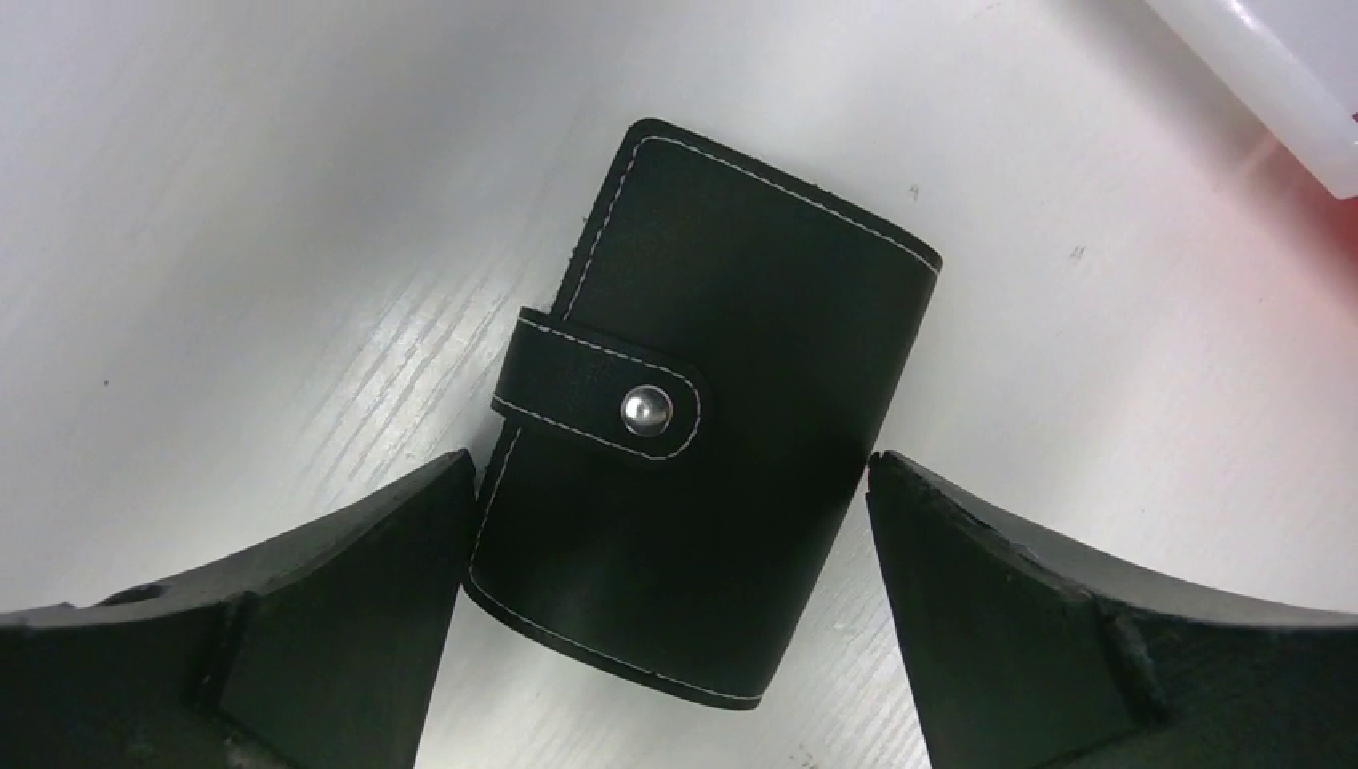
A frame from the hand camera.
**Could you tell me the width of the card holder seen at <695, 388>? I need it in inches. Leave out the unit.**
3.0

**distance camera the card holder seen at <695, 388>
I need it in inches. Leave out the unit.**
5.2

